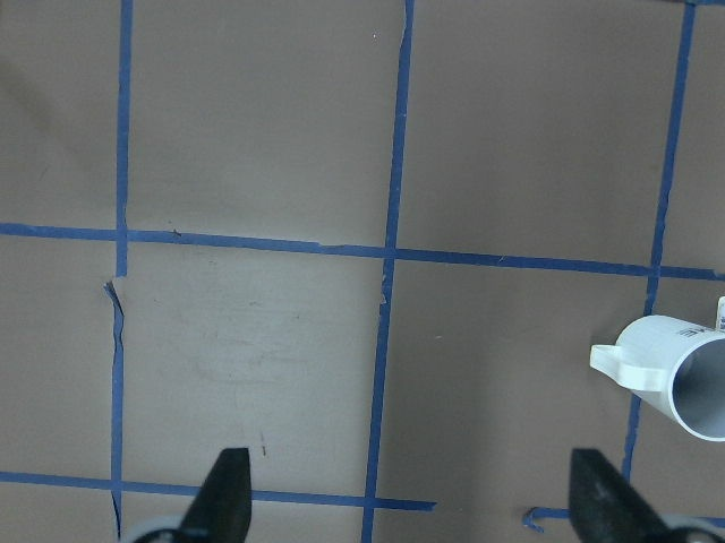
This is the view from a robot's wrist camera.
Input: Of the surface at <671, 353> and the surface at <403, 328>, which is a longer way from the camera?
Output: The surface at <403, 328>
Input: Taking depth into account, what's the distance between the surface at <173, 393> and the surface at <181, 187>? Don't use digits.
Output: One hundred eighty-seven millimetres
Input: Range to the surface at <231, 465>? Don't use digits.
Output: One hundred thirty-four millimetres
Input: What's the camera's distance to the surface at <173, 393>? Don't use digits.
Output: Four hundred seventy-nine millimetres
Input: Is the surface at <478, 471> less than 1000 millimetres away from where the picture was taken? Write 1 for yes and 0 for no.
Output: 1
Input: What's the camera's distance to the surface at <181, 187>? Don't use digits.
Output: Four hundred fifty-nine millimetres
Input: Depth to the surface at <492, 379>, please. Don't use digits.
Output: Four hundred eighty millimetres
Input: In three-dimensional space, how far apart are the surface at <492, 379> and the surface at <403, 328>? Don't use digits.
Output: Ninety-four millimetres
